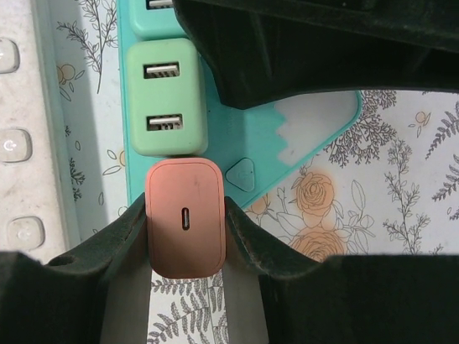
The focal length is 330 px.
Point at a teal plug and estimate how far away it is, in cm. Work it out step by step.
Pixel: (165, 81)
Edges: (163, 39), (169, 155)
Size in the image = √((169 - 163)² + (155 - 39)²) = 116 px
Real size ≈ 3.9 cm
Distance = focal length × real size / size in the image = 330 × 3.9 / 116 = 11.1 cm
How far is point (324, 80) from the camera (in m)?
0.107
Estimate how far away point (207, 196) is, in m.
0.115
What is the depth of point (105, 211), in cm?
19.1
